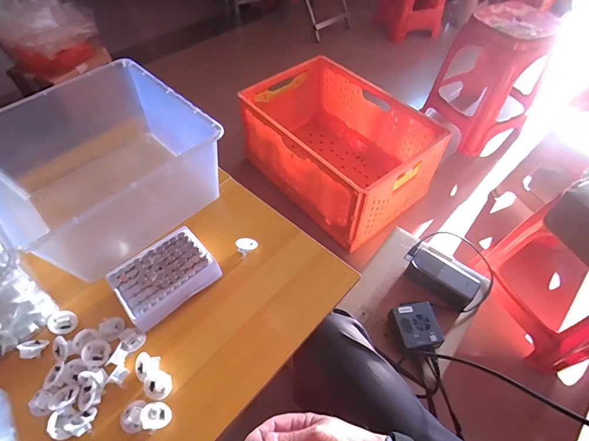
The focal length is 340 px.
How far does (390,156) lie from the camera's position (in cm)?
119.6

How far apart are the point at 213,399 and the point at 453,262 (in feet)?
1.67

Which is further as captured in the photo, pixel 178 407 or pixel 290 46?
pixel 290 46

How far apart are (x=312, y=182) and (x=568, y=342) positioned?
0.74 meters

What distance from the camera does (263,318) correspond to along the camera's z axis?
1.594ft

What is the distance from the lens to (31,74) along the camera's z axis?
3.581 feet

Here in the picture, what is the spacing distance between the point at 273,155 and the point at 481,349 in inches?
32.33

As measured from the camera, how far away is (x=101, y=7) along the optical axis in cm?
227.9

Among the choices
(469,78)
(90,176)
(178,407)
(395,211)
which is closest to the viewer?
(178,407)

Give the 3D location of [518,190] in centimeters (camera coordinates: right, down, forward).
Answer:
(69.8, -9.2, 106.1)

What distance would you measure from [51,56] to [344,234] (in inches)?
42.77

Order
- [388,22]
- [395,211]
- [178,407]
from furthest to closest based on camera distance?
1. [388,22]
2. [395,211]
3. [178,407]

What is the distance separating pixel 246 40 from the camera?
184.0cm

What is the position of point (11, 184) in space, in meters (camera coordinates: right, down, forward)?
(-0.469, -0.060, 0.565)

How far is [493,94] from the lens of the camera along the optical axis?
3.733 feet

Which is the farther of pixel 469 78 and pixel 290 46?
pixel 290 46

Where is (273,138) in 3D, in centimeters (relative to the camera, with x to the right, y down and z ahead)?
(-6.7, -25.5, 105.9)

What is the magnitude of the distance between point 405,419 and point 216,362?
25.2cm

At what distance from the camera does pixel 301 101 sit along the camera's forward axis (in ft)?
4.21

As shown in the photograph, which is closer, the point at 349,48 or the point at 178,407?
the point at 178,407

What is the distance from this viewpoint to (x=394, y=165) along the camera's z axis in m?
1.21

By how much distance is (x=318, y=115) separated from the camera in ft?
4.29

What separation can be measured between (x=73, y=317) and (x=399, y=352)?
1.719 feet
